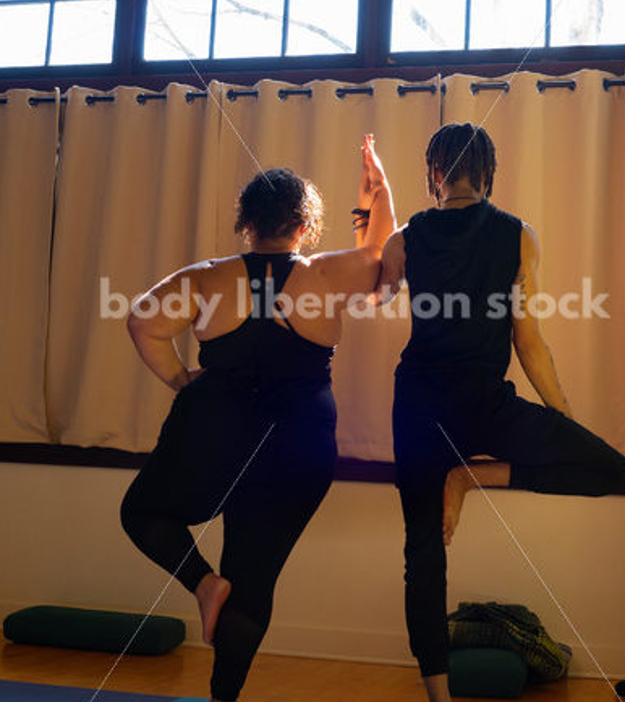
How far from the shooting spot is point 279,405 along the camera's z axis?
2.88 metres

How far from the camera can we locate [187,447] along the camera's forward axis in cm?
284

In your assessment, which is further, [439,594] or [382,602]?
[382,602]

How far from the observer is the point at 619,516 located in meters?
4.10

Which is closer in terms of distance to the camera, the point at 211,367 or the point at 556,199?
the point at 211,367

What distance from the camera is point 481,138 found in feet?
9.29

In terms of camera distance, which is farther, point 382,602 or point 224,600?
point 382,602

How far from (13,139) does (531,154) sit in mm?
2313

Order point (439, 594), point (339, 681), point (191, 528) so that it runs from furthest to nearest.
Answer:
point (191, 528), point (339, 681), point (439, 594)

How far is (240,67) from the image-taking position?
4.67 m

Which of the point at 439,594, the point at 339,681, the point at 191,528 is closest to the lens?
the point at 439,594

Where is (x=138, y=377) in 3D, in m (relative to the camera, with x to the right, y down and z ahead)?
(-0.74, 0.11, 4.50)

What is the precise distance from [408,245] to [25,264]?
2.42m

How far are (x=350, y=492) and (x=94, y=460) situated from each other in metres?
1.14

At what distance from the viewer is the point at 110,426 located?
4537 millimetres

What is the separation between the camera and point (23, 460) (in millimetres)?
4733

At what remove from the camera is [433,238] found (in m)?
2.81

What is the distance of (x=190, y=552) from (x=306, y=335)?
658 mm

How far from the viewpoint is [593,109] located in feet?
13.4

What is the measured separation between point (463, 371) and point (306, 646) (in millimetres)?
1995

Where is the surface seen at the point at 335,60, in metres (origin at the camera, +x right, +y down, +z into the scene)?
(0.10, -1.27, 4.57)

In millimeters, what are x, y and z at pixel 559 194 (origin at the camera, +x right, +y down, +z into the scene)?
(989, -626, 4167)

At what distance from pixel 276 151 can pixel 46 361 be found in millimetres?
1366
